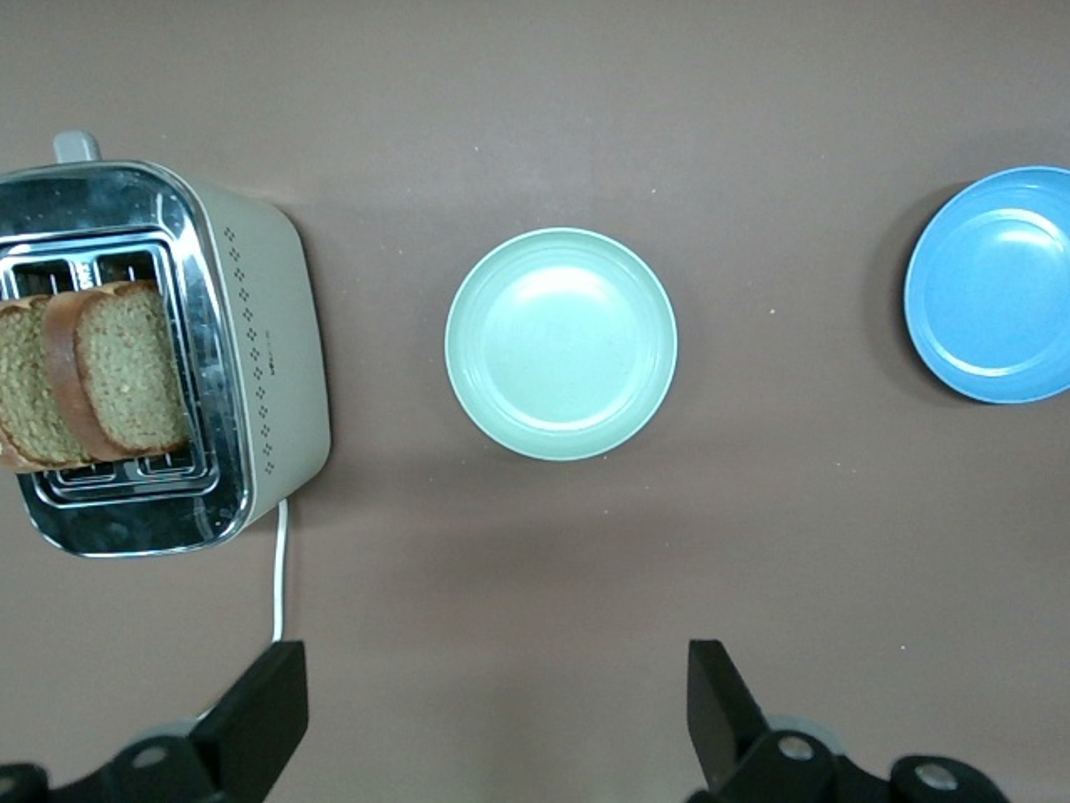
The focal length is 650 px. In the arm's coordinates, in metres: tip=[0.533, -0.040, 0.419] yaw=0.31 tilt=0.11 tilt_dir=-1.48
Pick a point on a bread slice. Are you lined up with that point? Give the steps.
Bread slice: pixel (109, 355)
Where the gripper would land: (539, 388)
Error right in the picture ≈ -0.243 m
Error up in the picture ≈ 0.056 m
Picture right, in the arm's axes = (cos(yaw), sin(yaw)) = (cos(0.31), sin(0.31)) = (0.952, 0.305)
Picture up, in the arm's axes = (-sin(yaw), cos(yaw)) = (-0.305, 0.952)
Move = error right · picture right + error up · picture up = -0.243 · (0.952, 0.305) + 0.056 · (-0.305, 0.952) = (-0.248, -0.021) m
New position = tip + move = (0.533, -0.040) + (-0.248, -0.021) = (0.285, -0.061) m
Length of the move = √((-0.248)² + (-0.021)²) = 0.249 m
Lined up (within 0.02 m)? 0.249 ≥ 0.02, so no
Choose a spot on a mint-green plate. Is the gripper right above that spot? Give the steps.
Mint-green plate: pixel (562, 325)
Where the gripper would land: (539, 388)
Error right in the picture ≈ 0.021 m
Error up in the picture ≈ 0.056 m
Picture right, in the arm's axes = (cos(yaw), sin(yaw)) = (cos(0.31), sin(0.31)) = (0.952, 0.305)
Picture up, in the arm's axes = (-sin(yaw), cos(yaw)) = (-0.305, 0.952)
Move = error right · picture right + error up · picture up = 0.021 · (0.952, 0.305) + 0.056 · (-0.305, 0.952) = (0.003, 0.060) m
New position = tip + move = (0.533, -0.040) + (0.003, 0.060) = (0.536, 0.020) m
Length of the move = √(0.003² + 0.060²) = 0.060 m
Lined up (within 0.02 m)? 0.060 ≥ 0.02, so no
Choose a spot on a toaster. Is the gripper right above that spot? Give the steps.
Toaster: pixel (87, 221)
Where the gripper would land: (539, 388)
Error right in the picture ≈ -0.265 m
Error up in the picture ≈ 0.134 m
Picture right, in the arm's axes = (cos(yaw), sin(yaw)) = (cos(0.31), sin(0.31)) = (0.952, 0.305)
Picture up, in the arm's axes = (-sin(yaw), cos(yaw)) = (-0.305, 0.952)
Move = error right · picture right + error up · picture up = -0.265 · (0.952, 0.305) + 0.134 · (-0.305, 0.952) = (-0.293, 0.047) m
New position = tip + move = (0.533, -0.040) + (-0.293, 0.047) = (0.240, 0.007) m
Length of the move = √((-0.293)² + 0.047²) = 0.297 m
Lined up (within 0.02 m)? 0.297 ≥ 0.02, so no
